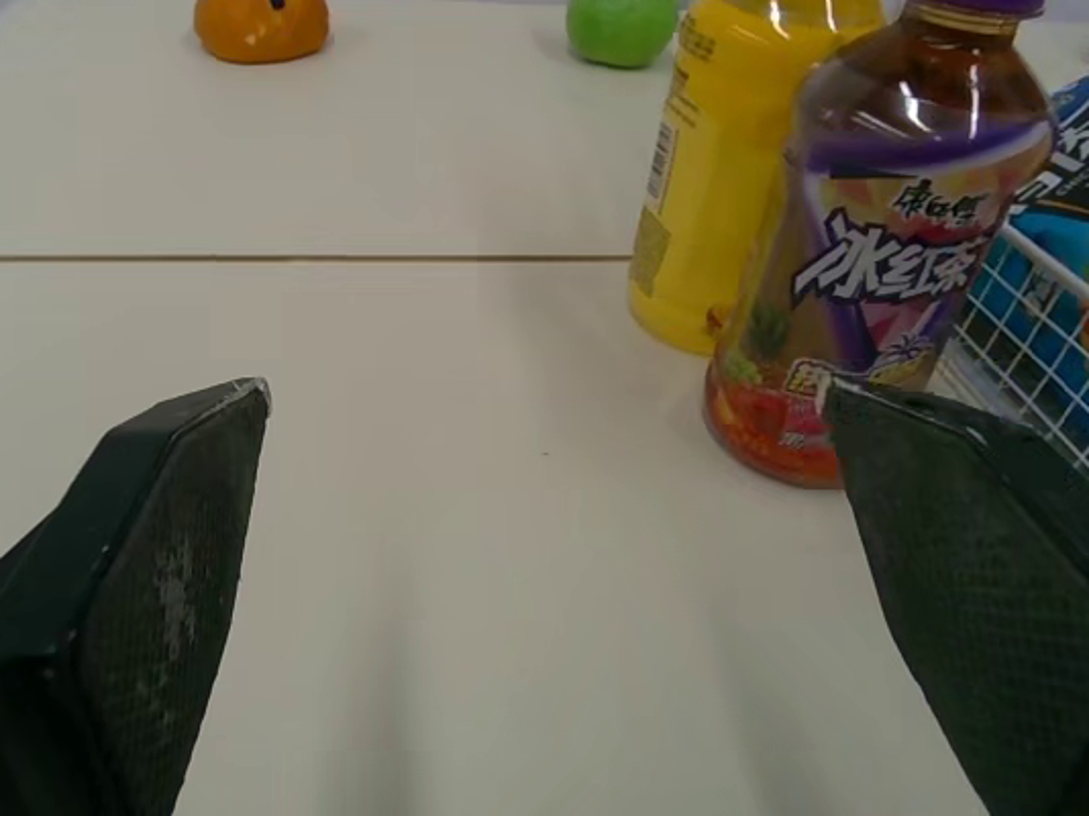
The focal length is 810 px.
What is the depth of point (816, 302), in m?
0.209
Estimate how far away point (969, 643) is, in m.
0.074
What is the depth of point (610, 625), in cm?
19.9
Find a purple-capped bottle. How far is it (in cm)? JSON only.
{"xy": [886, 288], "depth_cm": 19.6}
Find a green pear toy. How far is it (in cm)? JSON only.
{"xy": [620, 5], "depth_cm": 51.0}
